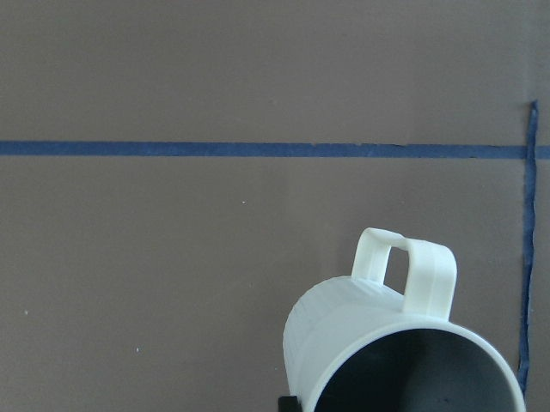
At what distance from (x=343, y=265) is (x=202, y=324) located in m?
0.109

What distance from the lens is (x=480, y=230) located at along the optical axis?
29.7cm

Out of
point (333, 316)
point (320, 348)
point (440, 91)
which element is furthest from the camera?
point (440, 91)

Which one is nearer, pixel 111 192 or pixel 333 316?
pixel 333 316

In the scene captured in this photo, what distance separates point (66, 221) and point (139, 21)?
0.471 feet

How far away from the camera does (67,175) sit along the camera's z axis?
0.268 meters

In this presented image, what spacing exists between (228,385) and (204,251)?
0.323 ft

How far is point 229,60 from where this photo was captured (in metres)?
0.274

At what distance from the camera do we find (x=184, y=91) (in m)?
0.272

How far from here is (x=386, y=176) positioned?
289 millimetres

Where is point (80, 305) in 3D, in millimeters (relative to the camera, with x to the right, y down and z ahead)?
(-134, 67, 274)

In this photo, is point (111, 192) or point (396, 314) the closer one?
point (396, 314)

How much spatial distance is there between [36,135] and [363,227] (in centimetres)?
23.2

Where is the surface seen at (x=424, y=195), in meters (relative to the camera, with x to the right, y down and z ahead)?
(0.108, -0.010, 0.292)

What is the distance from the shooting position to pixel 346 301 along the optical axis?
0.667ft

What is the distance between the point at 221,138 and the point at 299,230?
0.278 ft

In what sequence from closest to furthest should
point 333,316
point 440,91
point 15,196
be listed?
point 333,316 < point 15,196 < point 440,91

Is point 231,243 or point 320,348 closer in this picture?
point 320,348

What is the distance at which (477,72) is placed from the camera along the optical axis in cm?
29.1

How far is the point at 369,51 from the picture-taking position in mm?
283

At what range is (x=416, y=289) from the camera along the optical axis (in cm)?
17.7

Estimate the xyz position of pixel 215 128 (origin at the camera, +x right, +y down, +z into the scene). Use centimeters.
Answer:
(-4.1, -5.5, 27.6)

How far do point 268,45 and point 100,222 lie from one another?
0.167m
